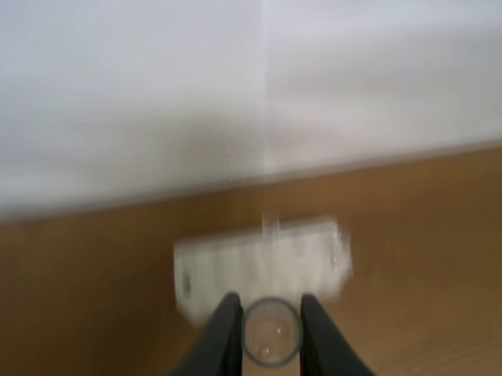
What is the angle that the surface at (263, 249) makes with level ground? 8°.
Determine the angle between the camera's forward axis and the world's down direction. 32°.
